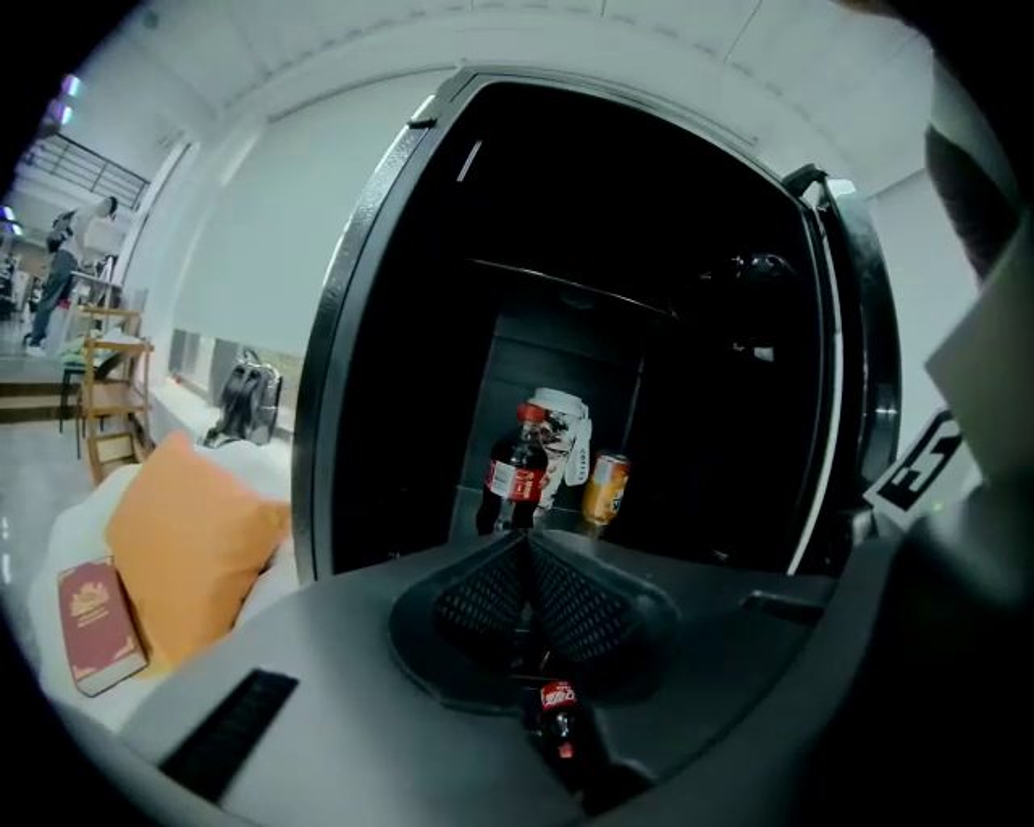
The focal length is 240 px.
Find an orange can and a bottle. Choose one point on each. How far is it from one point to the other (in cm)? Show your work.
Orange can: at (605, 490), depth ≈ 35.9 cm
Bottle: at (511, 491), depth ≈ 22.5 cm
Gap across the image ≈ 14.8 cm
Depth gap = 35.9 - 22.5 = 13.4 cm
Total distance = √(gap across the image² + depth gap²) = √(14.8² + 13.4²) = 20.0 cm
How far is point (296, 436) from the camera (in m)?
0.104
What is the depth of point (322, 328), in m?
0.102
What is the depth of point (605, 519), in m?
0.361
